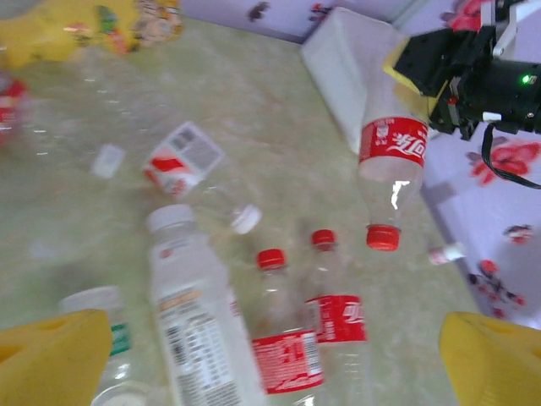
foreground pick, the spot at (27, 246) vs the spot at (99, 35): the spot at (27, 246)
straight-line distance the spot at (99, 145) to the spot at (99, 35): 0.112 m
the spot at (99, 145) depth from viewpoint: 0.292 m
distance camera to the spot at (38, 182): 0.284 m
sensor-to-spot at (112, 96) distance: 0.295 m
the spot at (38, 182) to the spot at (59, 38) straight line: 0.132 m
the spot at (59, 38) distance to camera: 0.298 m
